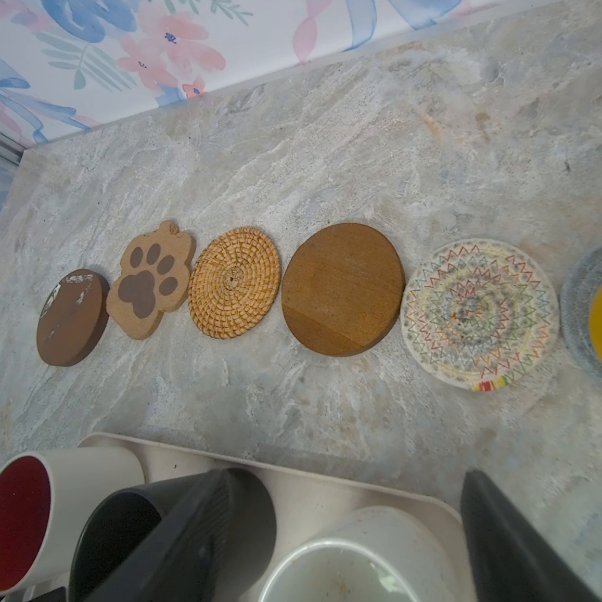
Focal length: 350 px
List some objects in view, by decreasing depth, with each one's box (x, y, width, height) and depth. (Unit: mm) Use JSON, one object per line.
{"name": "round wooden coaster", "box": [36, 269, 73, 97], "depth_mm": 408}
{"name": "paw-shaped coaster", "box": [107, 221, 88, 119], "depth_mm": 383}
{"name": "woven rattan coaster", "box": [188, 228, 93, 111], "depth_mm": 344}
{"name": "round wooden coaster", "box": [282, 223, 122, 133], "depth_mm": 290}
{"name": "beige tray", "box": [80, 432, 396, 170], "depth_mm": 260}
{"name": "colorful patterned round coaster", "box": [401, 240, 157, 151], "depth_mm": 250}
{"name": "black mug", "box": [68, 469, 208, 133], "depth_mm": 219}

